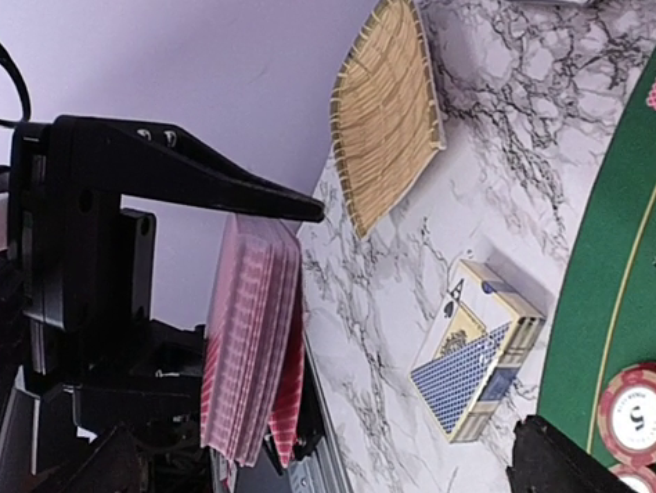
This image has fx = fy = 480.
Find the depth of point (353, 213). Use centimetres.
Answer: Roughly 40.8 centimetres from the viewpoint.
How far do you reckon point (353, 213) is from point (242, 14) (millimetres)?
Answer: About 282 millimetres.
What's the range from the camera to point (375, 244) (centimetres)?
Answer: Maybe 43.2 centimetres.
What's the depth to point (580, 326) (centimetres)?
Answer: Depth: 20.9 centimetres.
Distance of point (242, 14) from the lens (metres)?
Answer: 0.498 metres or so.
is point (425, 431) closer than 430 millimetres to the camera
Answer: Yes
